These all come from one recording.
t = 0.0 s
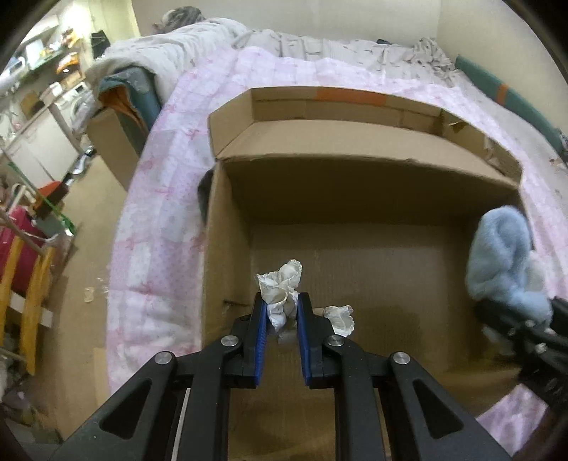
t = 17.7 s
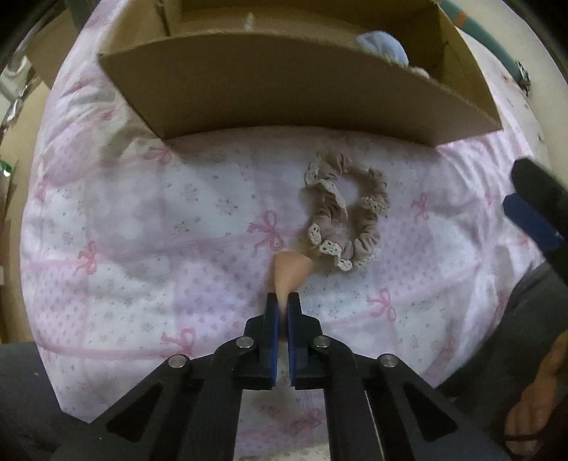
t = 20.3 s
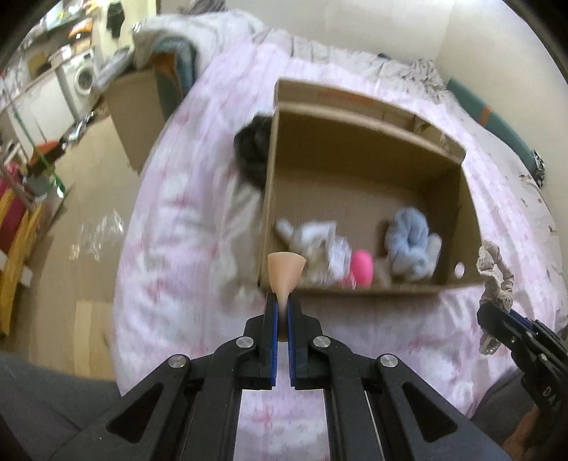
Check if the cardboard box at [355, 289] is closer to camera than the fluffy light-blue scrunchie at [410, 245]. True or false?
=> True.
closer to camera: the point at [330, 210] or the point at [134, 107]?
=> That would be the point at [330, 210].
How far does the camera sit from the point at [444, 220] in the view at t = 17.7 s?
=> Somewhere near 15.3 cm.
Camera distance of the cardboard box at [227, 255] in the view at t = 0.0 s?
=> Estimated at 13.4 cm.
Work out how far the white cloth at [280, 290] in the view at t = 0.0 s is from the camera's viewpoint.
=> The depth is 11.2 cm.
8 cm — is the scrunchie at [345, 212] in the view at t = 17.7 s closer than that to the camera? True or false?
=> False.
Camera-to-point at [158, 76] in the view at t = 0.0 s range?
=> About 27.0 cm from the camera.
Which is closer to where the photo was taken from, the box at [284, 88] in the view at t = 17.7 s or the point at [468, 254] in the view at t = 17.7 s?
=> The box at [284, 88] in the view at t = 17.7 s, it seems.
